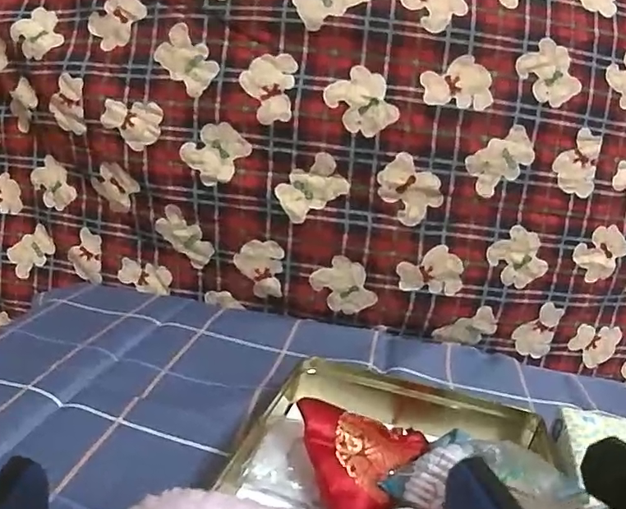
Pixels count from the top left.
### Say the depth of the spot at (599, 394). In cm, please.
50.7 cm

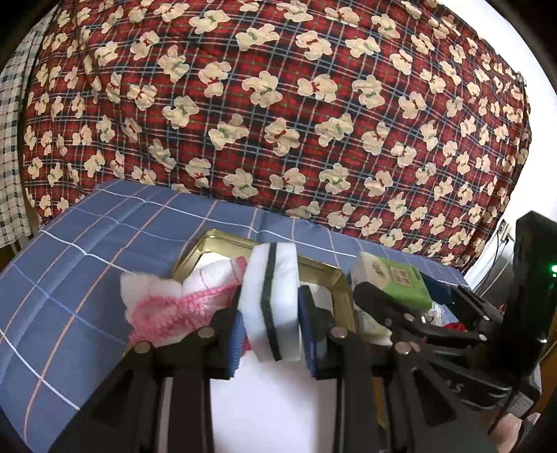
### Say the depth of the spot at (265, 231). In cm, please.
40.5 cm

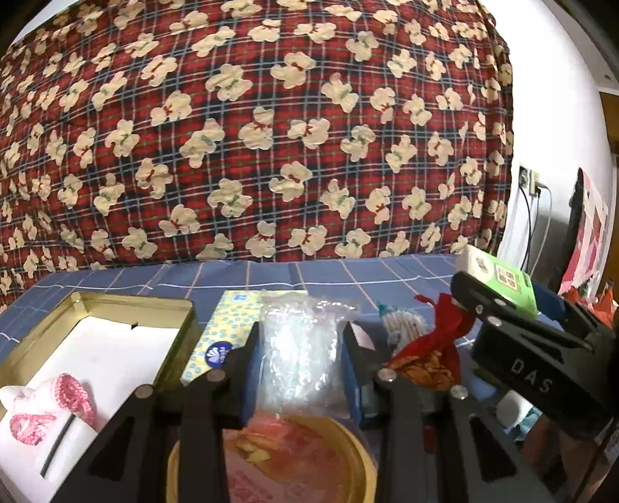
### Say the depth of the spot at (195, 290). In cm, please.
33.9 cm

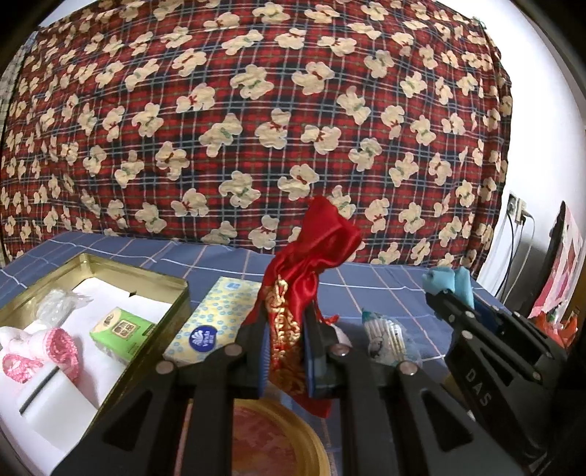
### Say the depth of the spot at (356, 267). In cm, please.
45.7 cm

